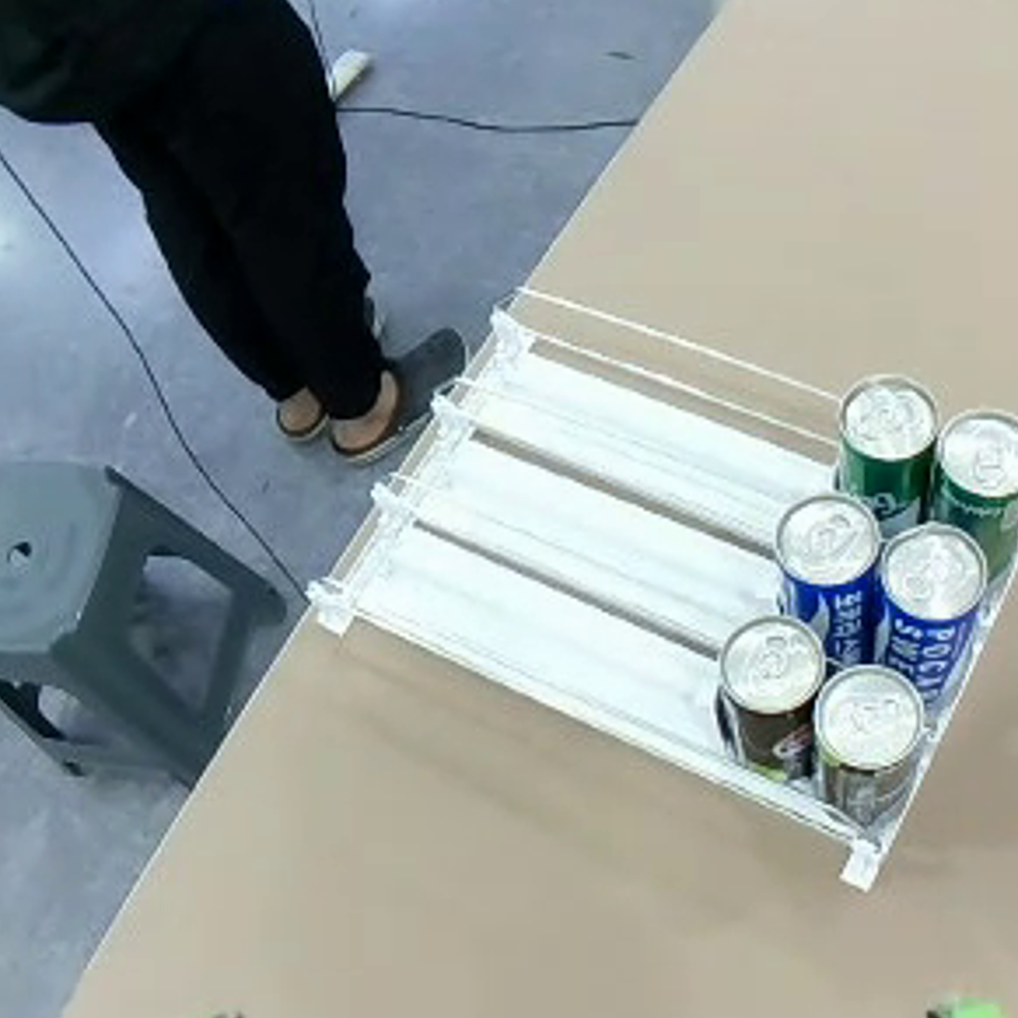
[request] Teleop here, how wide is the black can near (771, 659) so I can set the jaws? Give it in cm. Reply in plain English.
[reply] I'd put it at 4.5 centimetres.
